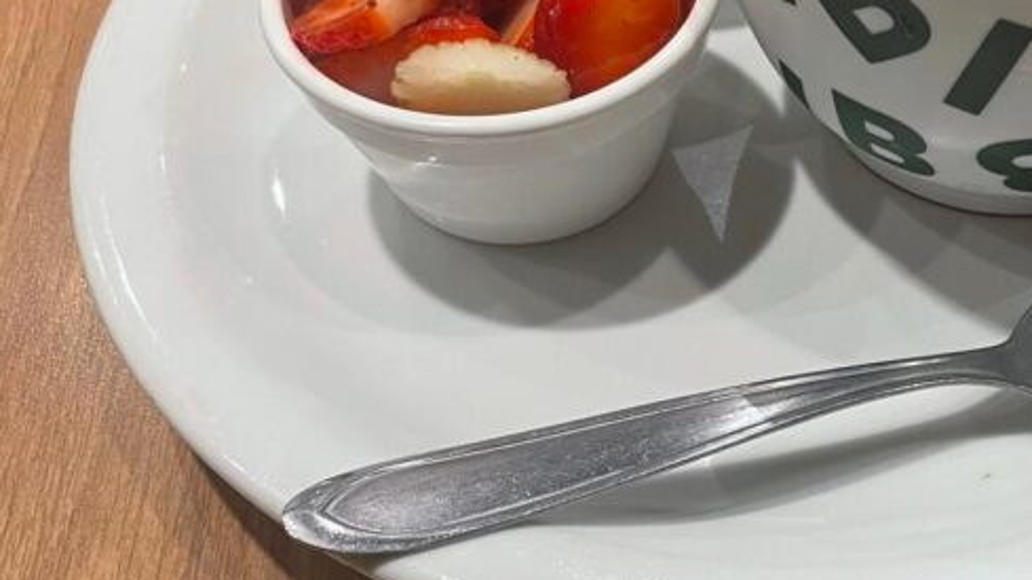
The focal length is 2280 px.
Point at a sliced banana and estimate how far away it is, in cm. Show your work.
Location: (475, 79)
Edges: (393, 79), (566, 81)
Span in pixels = √((566 − 393)² + (81 − 79)²) = 173 px
Real span ≈ 2.8 cm
Distance = focal length × real span ÷ span in pixels = 2280 × 2.8 ÷ 173 = 36.9 cm
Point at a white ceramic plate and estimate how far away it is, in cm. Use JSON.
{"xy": [741, 298], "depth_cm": 38.6}
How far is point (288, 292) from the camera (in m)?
0.38
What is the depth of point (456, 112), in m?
0.37
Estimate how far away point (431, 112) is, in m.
0.37
